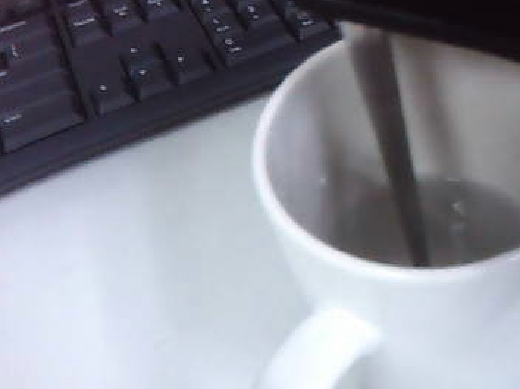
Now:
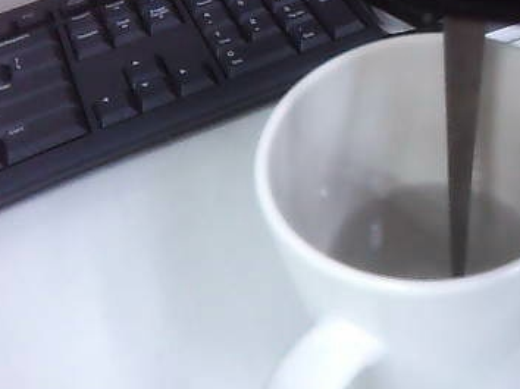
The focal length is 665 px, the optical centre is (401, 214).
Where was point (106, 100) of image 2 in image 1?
[103, 88]
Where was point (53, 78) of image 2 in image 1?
[50, 66]
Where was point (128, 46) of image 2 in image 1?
[126, 33]
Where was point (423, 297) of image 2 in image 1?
[420, 285]
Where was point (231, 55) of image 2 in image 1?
[229, 43]
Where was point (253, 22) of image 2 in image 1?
[251, 10]
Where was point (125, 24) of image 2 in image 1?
[123, 11]
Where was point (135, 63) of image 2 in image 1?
[133, 51]
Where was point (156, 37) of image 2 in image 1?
[154, 24]
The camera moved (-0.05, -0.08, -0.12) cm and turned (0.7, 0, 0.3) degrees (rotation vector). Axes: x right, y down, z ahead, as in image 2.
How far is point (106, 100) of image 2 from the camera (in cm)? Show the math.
Same point in image 1: (103, 88)
Lens distortion: small
Without the rotation = (103, 88) rotated by (-0.7, 0, -0.3) degrees = (103, 98)
Shift in x = 103 - 106 = -3 px, too small to triangulate
Depth ~ 32.2 cm
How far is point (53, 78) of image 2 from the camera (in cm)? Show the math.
Same point in image 1: (50, 66)
Lens distortion: small
Without the rotation = (50, 66) rotated by (-0.7, 0, -0.3) degrees = (50, 76)
Shift in x = 50 - 53 = -3 px, too small to triangulate
Depth ~ 33.6 cm
